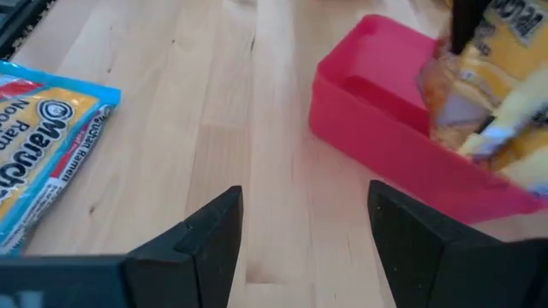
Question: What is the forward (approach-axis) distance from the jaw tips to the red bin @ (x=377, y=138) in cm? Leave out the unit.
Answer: 10.7

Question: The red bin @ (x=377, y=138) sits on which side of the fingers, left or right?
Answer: right

